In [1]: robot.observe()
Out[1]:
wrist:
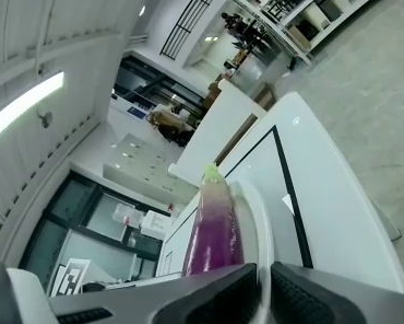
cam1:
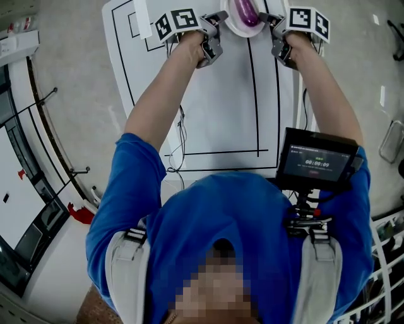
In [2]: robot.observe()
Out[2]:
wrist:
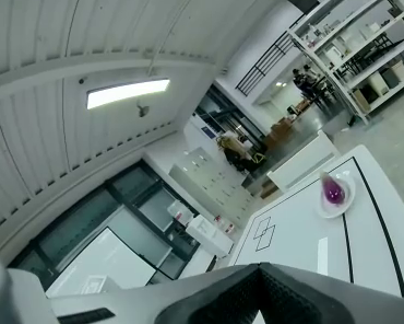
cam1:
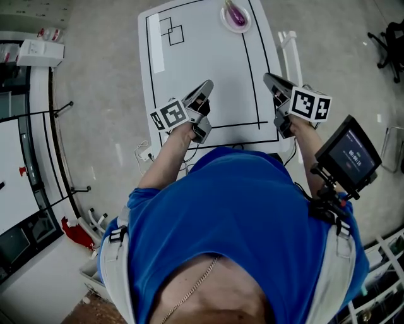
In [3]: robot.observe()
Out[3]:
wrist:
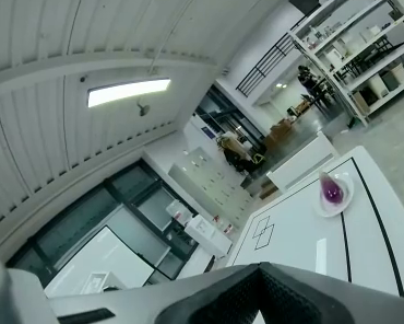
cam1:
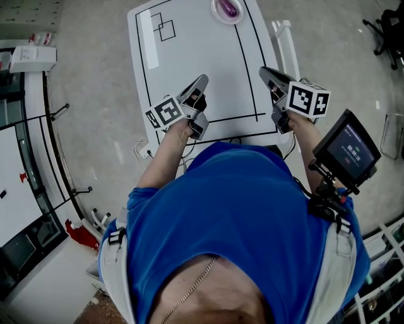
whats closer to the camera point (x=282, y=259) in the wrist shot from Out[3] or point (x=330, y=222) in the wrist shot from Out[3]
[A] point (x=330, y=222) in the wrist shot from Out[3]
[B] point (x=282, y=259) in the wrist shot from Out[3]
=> [A]
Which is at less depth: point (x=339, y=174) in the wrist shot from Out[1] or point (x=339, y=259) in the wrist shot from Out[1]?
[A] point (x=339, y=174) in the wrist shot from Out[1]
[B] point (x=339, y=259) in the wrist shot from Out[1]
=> [B]
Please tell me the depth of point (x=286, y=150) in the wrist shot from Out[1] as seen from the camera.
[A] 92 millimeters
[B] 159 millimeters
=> [B]
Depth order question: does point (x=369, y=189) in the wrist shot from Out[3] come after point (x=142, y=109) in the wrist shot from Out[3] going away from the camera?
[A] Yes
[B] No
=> [B]
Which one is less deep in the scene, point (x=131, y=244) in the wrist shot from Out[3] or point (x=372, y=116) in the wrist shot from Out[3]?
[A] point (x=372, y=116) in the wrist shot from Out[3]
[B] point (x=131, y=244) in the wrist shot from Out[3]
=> [A]
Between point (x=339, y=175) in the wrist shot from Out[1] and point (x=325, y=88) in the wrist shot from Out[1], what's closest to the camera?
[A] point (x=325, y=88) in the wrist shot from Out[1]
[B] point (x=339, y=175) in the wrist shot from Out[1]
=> [B]
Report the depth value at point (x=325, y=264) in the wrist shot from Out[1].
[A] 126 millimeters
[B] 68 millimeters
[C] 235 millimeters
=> [B]
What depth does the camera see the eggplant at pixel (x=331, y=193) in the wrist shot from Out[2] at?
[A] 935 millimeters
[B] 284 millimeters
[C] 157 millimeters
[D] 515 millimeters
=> [B]
